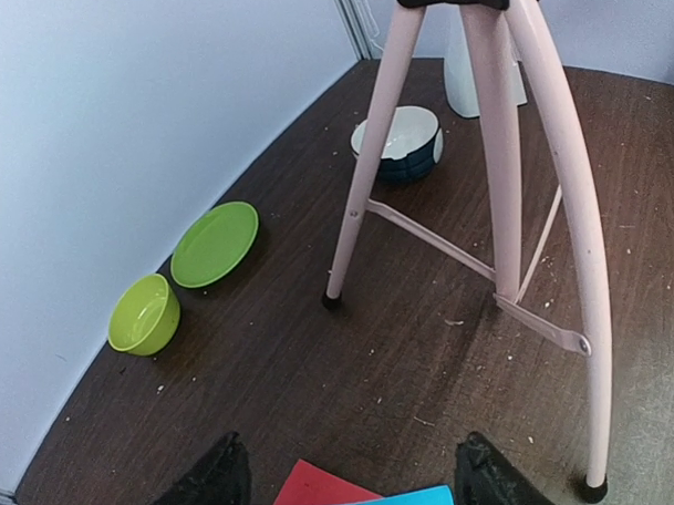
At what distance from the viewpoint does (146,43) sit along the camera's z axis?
46.2 cm

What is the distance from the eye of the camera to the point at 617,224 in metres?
0.310

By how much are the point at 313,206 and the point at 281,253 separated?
0.080 metres

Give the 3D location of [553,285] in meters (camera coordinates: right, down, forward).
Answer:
(0.200, 0.029, 0.303)

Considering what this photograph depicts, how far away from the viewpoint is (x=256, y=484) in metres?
0.288

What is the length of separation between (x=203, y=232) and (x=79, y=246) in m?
0.198

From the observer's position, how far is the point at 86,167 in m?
0.452

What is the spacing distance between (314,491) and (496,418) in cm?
16.0

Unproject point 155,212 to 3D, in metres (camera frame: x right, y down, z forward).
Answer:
(-0.293, -0.066, 0.553)

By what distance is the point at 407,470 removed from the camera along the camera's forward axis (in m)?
0.256

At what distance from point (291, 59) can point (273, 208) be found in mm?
352

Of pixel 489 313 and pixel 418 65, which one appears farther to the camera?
pixel 418 65

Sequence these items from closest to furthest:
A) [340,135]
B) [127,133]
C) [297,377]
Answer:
[297,377] < [127,133] < [340,135]

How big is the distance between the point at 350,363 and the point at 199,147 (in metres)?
0.446

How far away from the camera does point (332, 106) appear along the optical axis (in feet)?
2.179

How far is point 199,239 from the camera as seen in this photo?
1.761ft

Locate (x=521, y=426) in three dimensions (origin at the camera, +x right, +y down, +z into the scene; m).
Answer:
(0.143, 0.135, 0.243)

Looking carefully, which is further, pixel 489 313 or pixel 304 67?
pixel 304 67

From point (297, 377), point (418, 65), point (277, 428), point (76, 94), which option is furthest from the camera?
point (418, 65)

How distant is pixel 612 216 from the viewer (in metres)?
0.316

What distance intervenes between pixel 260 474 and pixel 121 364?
11.22 inches

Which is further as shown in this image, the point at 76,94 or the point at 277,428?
the point at 76,94

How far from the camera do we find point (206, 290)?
47.4cm
